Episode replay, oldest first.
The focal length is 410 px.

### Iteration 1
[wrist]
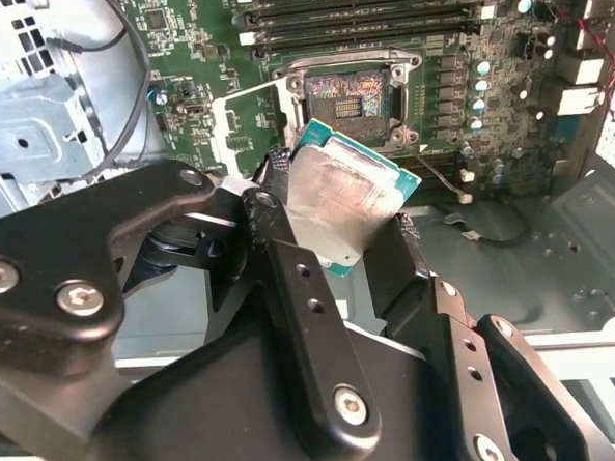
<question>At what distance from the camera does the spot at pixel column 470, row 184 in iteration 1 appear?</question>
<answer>About 319 millimetres.</answer>
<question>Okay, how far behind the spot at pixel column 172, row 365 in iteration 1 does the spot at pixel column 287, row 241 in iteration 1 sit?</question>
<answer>About 34 millimetres.</answer>

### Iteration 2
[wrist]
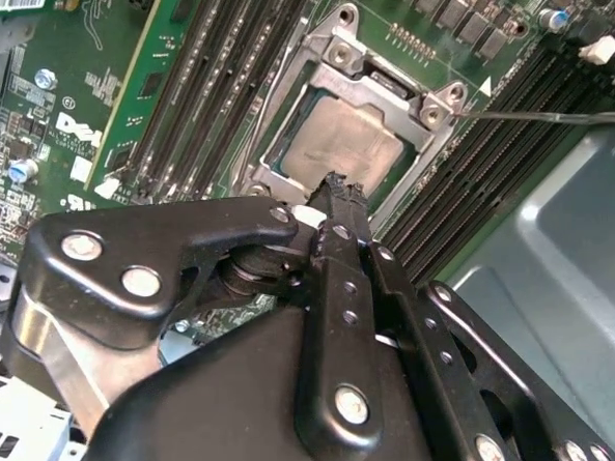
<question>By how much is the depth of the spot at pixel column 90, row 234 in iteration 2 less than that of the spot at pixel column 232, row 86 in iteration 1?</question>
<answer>219 millimetres.</answer>
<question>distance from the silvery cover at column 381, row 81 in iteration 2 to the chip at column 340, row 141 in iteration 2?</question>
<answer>About 29 millimetres.</answer>
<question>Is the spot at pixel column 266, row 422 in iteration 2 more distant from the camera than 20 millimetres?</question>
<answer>Yes.</answer>
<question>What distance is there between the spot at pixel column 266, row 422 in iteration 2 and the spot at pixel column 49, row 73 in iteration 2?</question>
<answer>About 171 millimetres.</answer>
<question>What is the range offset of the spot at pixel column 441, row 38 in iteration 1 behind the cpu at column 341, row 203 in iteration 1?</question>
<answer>About 124 millimetres.</answer>
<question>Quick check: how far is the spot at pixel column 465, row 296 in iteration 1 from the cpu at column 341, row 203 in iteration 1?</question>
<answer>About 161 millimetres.</answer>
